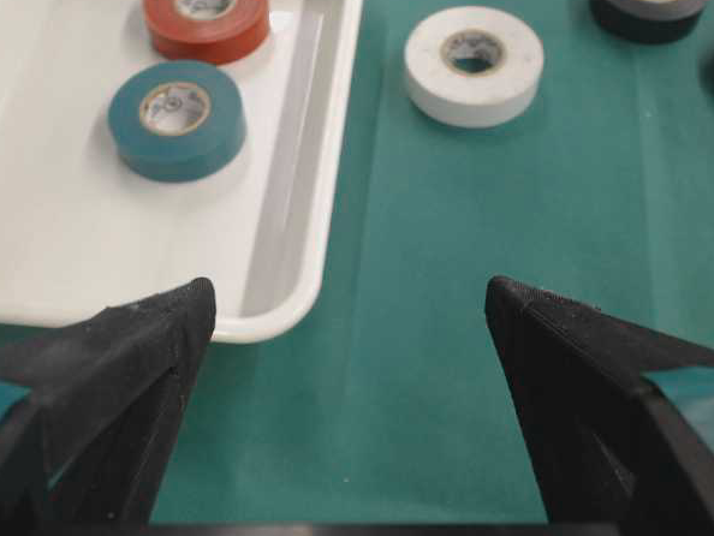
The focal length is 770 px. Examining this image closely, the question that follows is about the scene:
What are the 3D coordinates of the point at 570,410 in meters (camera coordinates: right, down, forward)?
(0.037, 0.024, 0.132)

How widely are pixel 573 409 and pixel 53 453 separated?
0.250 ft

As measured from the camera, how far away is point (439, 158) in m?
0.410

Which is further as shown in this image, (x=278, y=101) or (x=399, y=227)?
(x=278, y=101)

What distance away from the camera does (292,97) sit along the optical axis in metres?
0.434

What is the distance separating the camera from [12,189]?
0.403m

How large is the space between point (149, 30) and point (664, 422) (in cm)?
40.9

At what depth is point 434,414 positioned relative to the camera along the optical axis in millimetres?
338

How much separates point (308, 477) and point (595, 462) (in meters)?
0.211

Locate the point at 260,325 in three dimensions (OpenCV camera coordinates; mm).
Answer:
(-40, 24, 315)

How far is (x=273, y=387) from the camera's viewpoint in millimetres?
345

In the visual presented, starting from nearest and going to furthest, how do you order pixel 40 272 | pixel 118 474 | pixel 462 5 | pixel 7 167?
pixel 118 474, pixel 40 272, pixel 7 167, pixel 462 5

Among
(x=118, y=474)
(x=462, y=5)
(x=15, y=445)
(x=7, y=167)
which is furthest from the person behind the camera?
(x=462, y=5)

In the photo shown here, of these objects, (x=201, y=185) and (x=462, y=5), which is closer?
(x=201, y=185)

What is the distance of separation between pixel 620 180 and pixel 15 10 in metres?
0.364

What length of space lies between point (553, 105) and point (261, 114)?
16.3 cm

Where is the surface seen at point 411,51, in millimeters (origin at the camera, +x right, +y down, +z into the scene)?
(30, -121, 426)

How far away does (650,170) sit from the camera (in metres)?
0.404

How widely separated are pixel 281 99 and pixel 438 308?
15.7 cm

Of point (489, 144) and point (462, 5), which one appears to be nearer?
point (489, 144)

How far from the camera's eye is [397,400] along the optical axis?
13.42 inches

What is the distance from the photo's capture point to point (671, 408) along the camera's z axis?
0.306ft

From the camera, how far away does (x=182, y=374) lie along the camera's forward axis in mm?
145
